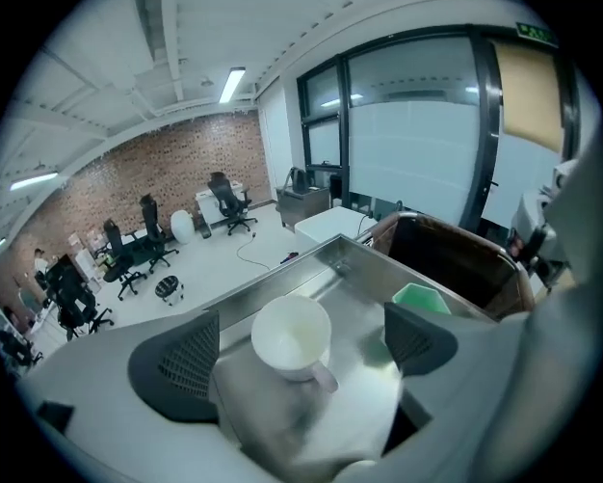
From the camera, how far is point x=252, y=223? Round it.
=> 300 cm
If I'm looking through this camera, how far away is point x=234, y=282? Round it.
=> 174 cm
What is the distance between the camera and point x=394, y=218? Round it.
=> 39 cm
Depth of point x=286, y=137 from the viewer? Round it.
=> 235 cm
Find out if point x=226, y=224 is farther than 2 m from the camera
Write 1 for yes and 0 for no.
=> 1
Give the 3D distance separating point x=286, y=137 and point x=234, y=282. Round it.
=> 260 cm
